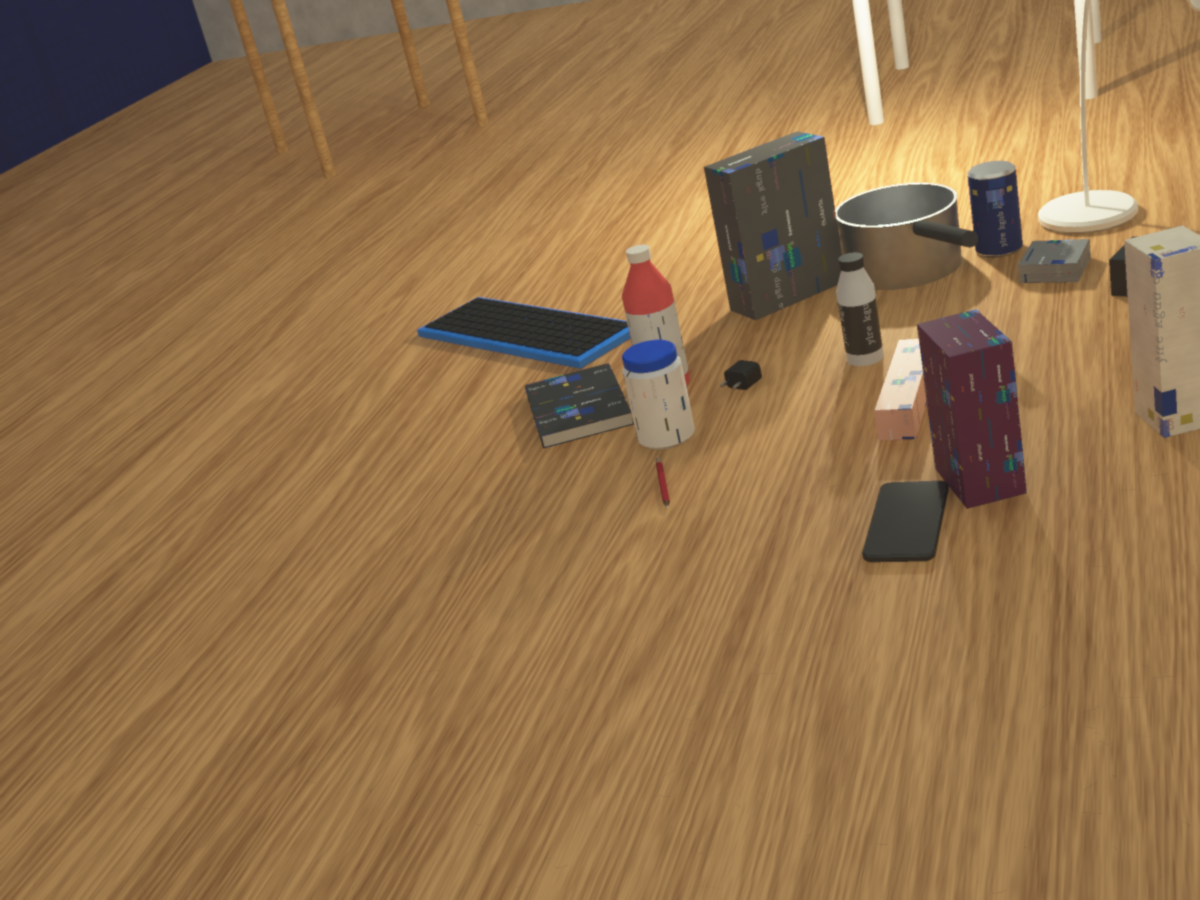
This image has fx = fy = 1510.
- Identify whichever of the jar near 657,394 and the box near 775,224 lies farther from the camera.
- the box
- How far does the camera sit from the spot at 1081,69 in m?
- 2.08 m
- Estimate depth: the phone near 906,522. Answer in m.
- 1.53 m
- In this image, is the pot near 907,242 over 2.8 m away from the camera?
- no
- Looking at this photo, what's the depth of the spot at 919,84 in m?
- 3.00 m
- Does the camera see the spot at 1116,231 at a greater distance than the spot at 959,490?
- yes
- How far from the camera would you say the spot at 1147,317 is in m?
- 1.55 m
